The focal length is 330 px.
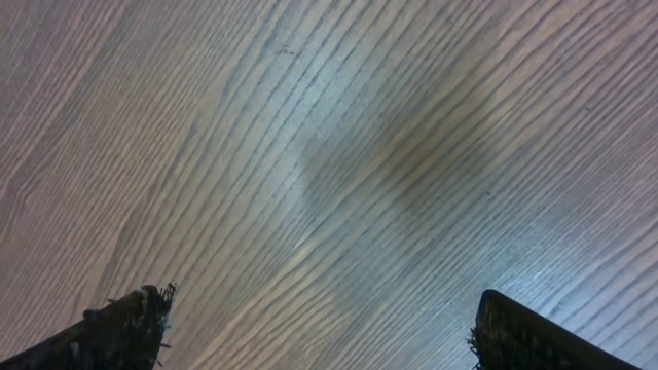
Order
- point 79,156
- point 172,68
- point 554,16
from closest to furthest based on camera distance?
point 554,16 → point 172,68 → point 79,156

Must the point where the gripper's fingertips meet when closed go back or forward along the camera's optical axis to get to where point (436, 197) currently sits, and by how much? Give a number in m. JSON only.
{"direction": "forward", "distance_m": 0.143}

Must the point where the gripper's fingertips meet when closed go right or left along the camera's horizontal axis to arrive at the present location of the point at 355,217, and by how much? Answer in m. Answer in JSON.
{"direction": "right", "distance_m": 0.022}

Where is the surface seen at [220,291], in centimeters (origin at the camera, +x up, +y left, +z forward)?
(-9.0, 8.8, 27.7)

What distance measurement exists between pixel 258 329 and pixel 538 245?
22.6 cm

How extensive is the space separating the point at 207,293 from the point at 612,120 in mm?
321

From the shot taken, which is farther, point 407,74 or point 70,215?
point 70,215

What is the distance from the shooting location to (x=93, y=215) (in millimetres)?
280

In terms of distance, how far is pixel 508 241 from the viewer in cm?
23.7

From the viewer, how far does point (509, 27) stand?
21.1 cm

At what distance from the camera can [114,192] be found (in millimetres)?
273

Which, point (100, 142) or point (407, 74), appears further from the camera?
point (100, 142)

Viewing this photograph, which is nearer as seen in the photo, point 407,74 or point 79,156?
point 407,74

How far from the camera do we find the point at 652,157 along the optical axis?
214 mm

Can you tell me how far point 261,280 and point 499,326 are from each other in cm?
21.5

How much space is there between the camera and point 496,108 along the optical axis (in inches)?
8.72

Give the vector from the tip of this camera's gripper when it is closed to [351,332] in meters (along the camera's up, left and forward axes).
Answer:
(-0.085, -0.020, 0.173)

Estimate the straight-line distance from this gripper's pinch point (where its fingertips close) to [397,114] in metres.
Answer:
0.167

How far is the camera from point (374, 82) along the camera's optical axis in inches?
9.02

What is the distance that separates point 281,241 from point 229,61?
0.456 ft

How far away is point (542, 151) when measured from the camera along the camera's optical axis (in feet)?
0.731

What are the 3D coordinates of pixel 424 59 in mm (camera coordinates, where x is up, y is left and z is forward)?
(83, -66, 222)

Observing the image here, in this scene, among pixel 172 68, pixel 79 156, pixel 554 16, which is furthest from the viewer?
pixel 79 156

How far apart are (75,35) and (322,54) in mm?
191

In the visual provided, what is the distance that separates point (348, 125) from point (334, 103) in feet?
0.060

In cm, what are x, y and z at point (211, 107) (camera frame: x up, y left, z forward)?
(5.7, 8.5, 24.8)

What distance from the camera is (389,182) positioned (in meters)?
0.241
